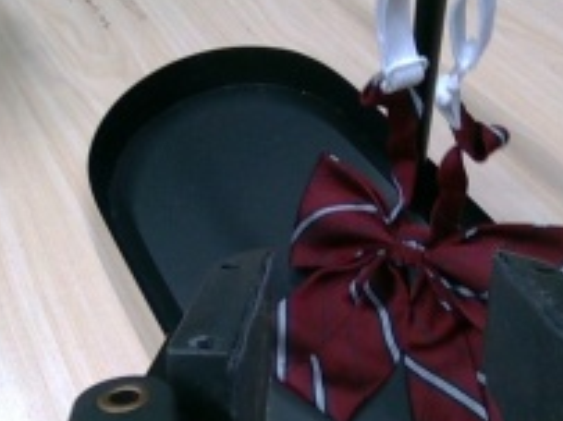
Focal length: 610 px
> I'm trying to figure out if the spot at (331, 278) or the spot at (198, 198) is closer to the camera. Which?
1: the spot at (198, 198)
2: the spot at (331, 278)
2
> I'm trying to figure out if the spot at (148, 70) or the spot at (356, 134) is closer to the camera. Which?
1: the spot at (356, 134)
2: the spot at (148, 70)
1
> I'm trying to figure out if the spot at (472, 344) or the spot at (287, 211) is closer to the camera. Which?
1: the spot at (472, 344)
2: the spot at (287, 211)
1
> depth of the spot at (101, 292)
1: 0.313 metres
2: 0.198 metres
1
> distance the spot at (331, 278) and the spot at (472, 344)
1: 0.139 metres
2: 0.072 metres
2
